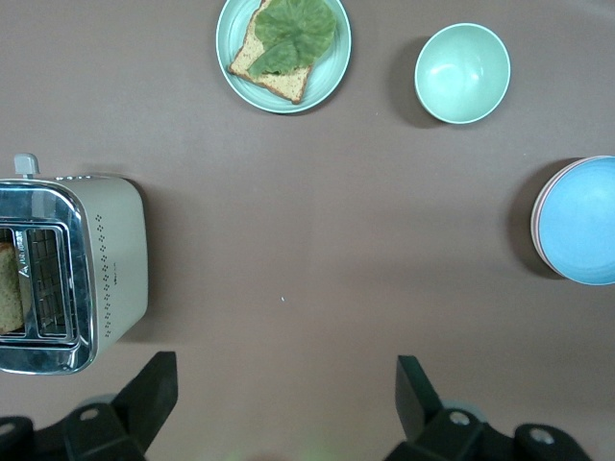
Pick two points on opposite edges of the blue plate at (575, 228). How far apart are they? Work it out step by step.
Actual size ≈ 18.0 cm
Opposite edges: (575, 166), (575, 280)
Size in the image = 280 - 166 = 114 px
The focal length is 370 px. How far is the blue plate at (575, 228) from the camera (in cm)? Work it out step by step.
Depth = focal length × actual size / size in the image = 370 × 18.0 / 114 = 58.4 cm
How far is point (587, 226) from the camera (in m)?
0.594
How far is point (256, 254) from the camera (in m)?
0.625
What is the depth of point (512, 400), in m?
0.670
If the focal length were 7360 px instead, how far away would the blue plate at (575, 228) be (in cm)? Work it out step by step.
Depth = focal length × actual size / size in the image = 7360 × 18.0 / 114 = 1162.1 cm
